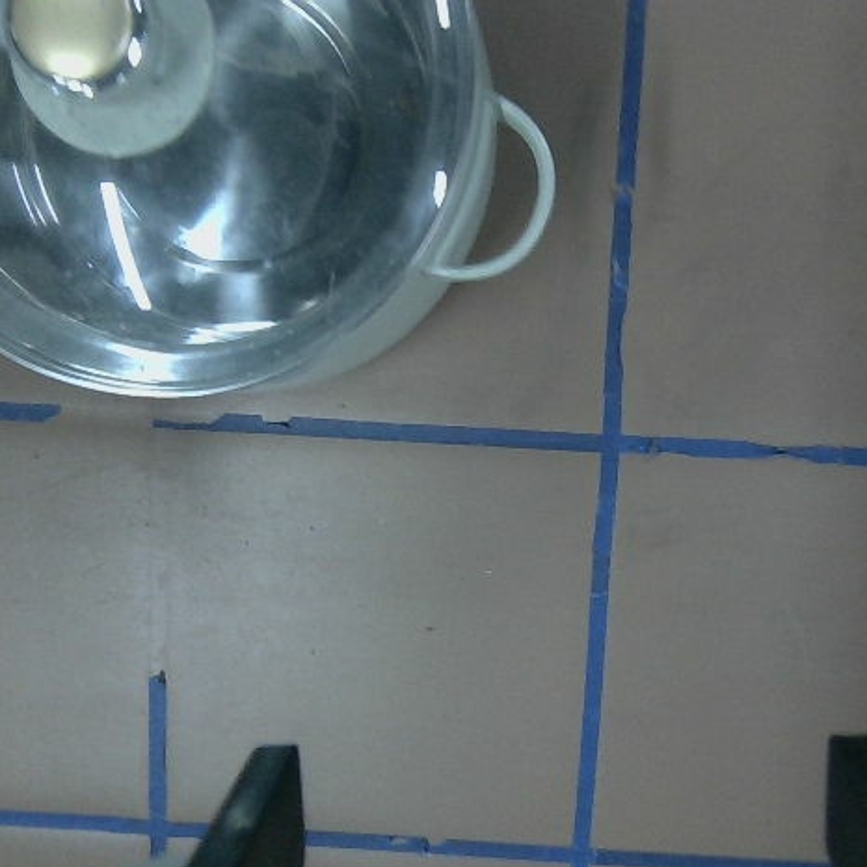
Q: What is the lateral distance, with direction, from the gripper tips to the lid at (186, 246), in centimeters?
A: 15.8 cm to the left
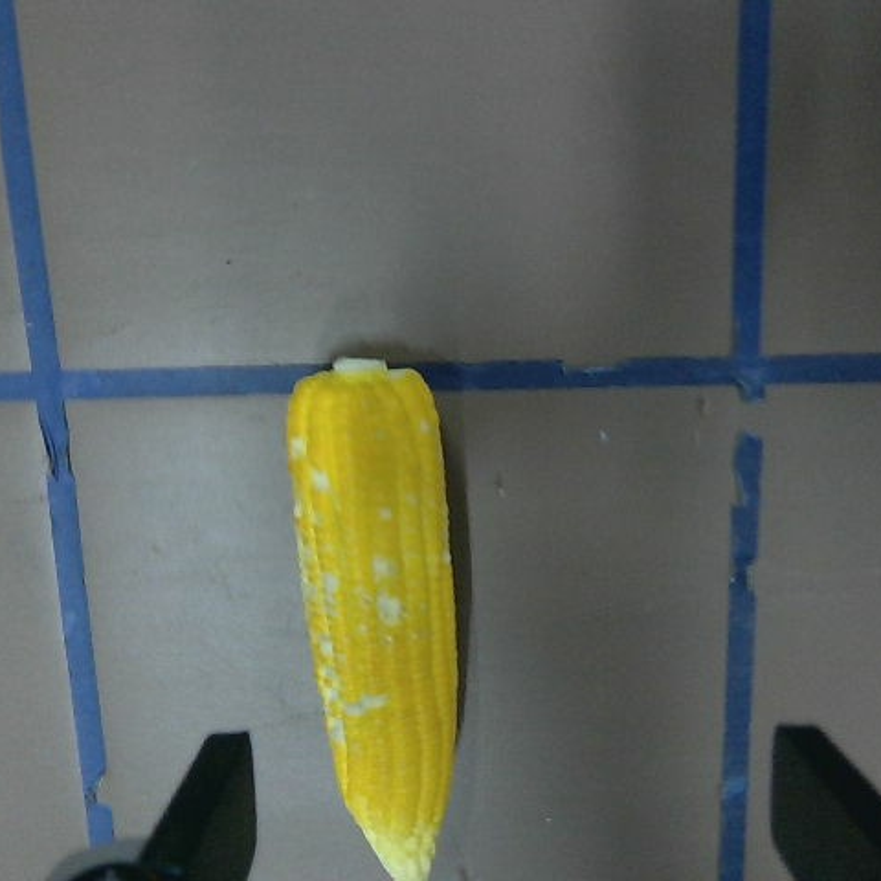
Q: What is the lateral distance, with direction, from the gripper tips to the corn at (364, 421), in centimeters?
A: 3.4 cm to the left
